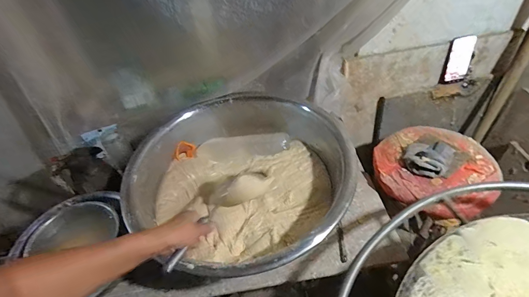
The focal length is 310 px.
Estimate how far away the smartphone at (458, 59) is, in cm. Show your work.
Edges: (466, 35), (451, 83)
Actual size across the view ~ 16.5 cm
Apparent size = sqrt((466 - 451)**2 + (83 - 35)**2) = 50 px
Depth = focal length * actual size / apparent size = 310 * 16.5 / 50 = 102.3 cm
